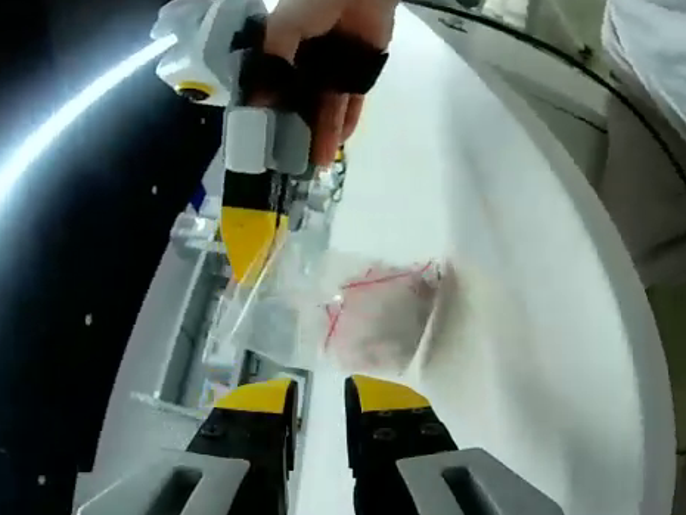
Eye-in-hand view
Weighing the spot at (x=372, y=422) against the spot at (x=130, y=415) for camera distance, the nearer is the spot at (x=372, y=422).
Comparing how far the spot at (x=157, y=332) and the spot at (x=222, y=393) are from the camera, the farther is the spot at (x=157, y=332).
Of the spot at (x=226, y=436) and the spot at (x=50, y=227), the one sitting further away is the spot at (x=50, y=227).
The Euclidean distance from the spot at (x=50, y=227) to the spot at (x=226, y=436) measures 8.1 ft.
